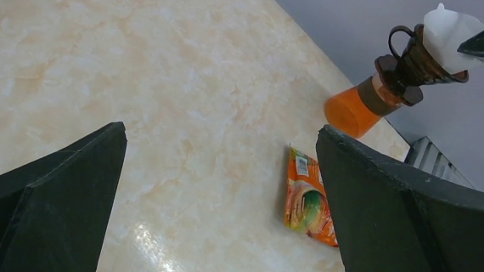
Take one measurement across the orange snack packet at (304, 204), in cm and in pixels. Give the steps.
True span ≈ 12.8 cm
Edge pixels: (290, 147), (312, 236)
Span in pixels = √((312 − 290)² + (236 − 147)²) = 92 px
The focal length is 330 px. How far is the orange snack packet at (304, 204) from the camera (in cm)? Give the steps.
Depth = focal length × true span ÷ span in pixels = 330 × 12.8 ÷ 92 = 45.9 cm
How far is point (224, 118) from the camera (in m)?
0.496
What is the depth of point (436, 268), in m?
0.067
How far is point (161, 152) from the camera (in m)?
0.417
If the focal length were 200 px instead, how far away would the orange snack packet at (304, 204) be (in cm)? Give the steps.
Depth = focal length × true span ÷ span in pixels = 200 × 12.8 ÷ 92 = 27.8 cm
